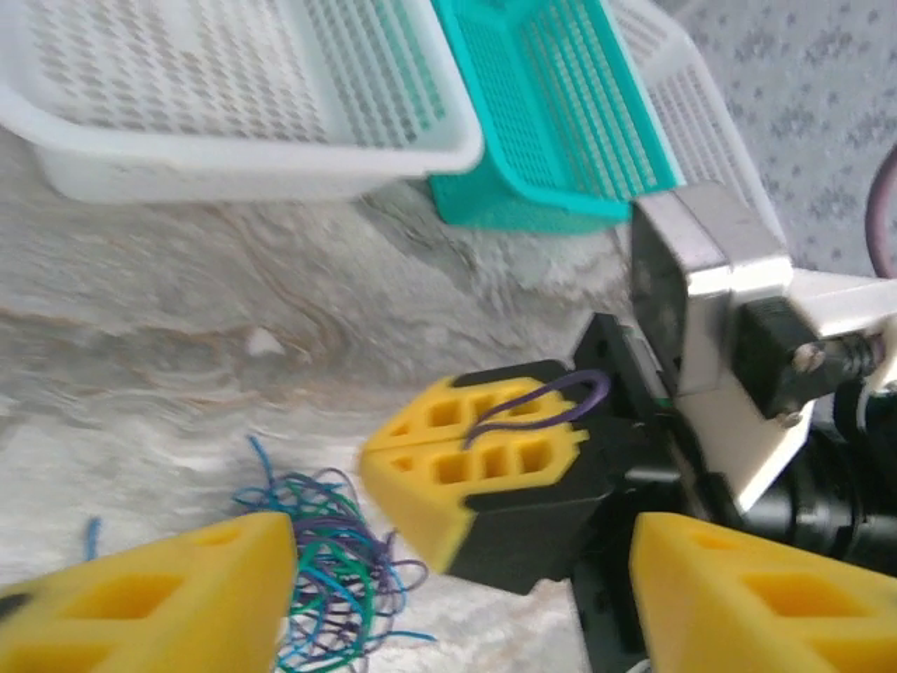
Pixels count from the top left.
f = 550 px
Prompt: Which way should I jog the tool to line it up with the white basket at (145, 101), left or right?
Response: Left.

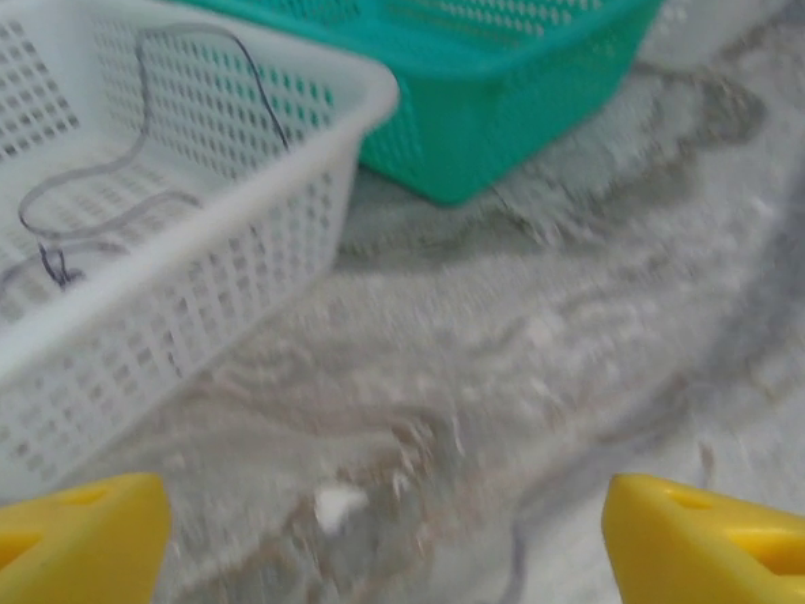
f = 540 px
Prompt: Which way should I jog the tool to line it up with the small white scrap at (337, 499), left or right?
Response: Left.

